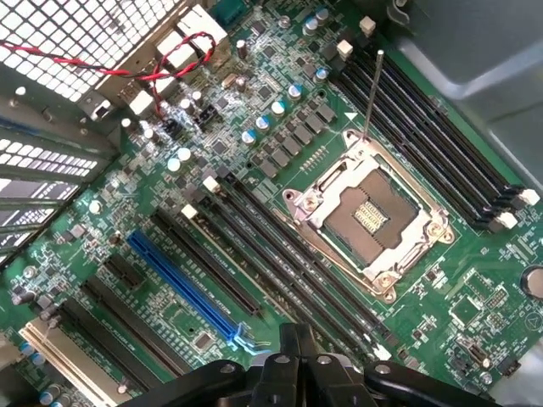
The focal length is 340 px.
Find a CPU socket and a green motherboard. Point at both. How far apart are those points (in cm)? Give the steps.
CPU socket: at (366, 214), depth ≈ 21.9 cm
Green motherboard: at (461, 292), depth ≈ 22.3 cm
Offset in the image plane ≈ 8.4 cm
Depth offset = 22.3 − 21.9 = 0.4 cm
Distance = √(offset in the image plane² + depth offset²) = √(8.4² + 0.4²) = 8.4 cm
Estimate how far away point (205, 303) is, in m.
0.207
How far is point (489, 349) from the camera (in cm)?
22.4
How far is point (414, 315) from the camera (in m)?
0.222
